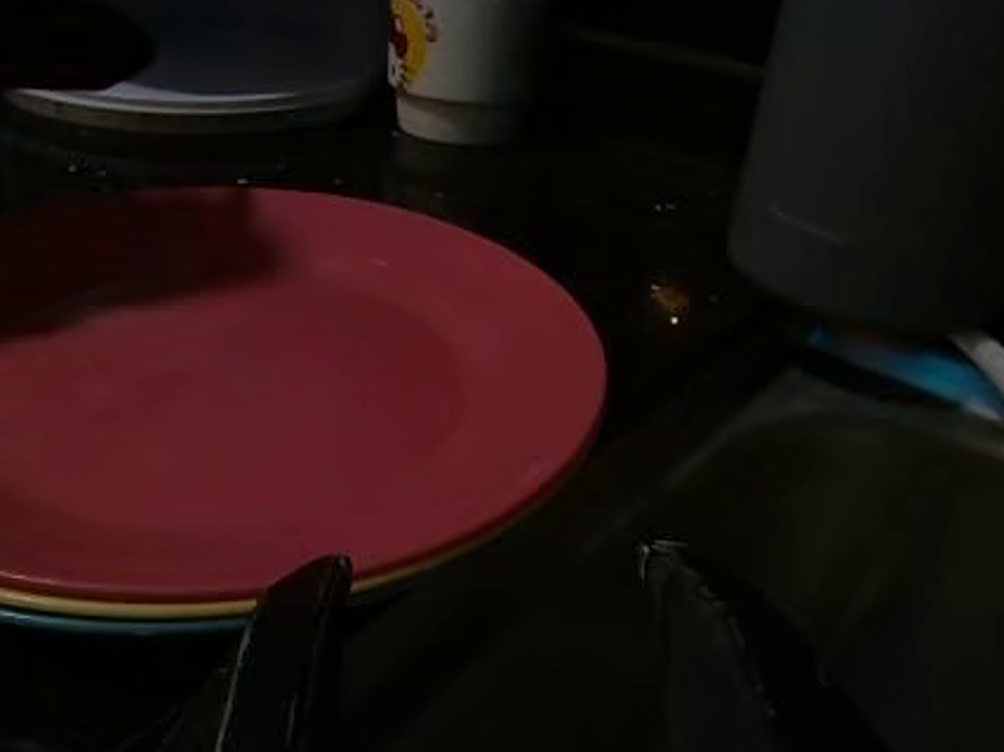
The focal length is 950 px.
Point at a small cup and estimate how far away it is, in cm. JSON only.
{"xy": [464, 19], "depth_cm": 46.2}
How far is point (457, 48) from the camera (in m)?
0.470
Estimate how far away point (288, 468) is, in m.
0.237
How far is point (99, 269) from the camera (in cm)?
30.7
